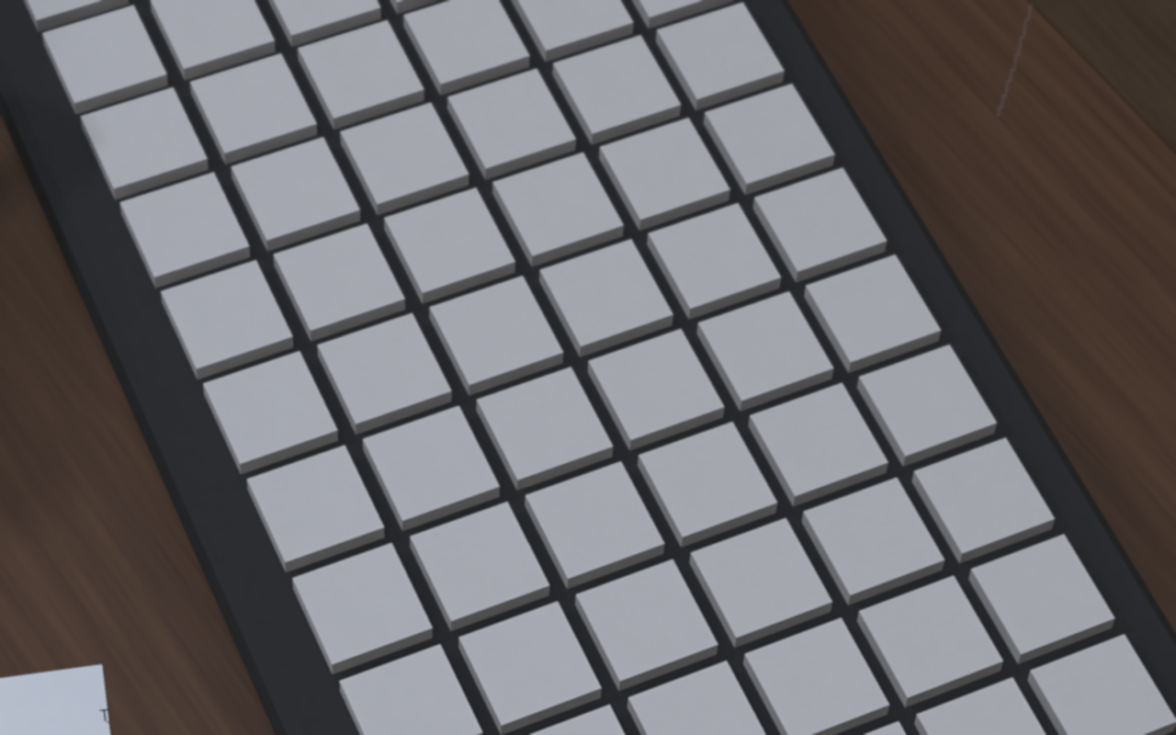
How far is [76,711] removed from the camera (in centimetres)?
52.4

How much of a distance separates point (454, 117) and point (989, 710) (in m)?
0.137

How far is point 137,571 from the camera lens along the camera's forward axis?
53.9cm

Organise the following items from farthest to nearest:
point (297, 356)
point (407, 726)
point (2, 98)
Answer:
point (2, 98) > point (297, 356) > point (407, 726)

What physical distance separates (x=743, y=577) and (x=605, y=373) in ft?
0.138

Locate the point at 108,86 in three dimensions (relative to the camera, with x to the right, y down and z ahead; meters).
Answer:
(-0.079, -0.046, 0.571)

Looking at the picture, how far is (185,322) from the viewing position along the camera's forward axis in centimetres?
54.5

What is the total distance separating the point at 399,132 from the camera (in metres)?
0.568

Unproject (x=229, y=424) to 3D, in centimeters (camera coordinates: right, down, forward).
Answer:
(-5.5, 0.9, 53.5)

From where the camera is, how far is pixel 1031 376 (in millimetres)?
566

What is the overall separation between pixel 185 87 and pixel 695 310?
95 millimetres

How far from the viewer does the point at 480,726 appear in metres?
0.510

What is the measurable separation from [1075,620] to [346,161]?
142 millimetres

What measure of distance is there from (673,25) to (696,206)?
0.121ft

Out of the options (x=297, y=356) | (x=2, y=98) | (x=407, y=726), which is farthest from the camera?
(x=2, y=98)

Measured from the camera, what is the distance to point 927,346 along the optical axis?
21.71 inches

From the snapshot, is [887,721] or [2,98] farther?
[2,98]

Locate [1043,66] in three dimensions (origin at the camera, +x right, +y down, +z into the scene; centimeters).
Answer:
(7.9, -5.2, 60.3)

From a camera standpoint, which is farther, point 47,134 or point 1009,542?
point 47,134

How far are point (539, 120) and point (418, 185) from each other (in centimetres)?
2.4

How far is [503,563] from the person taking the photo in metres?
0.522

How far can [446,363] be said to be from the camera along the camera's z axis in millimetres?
546
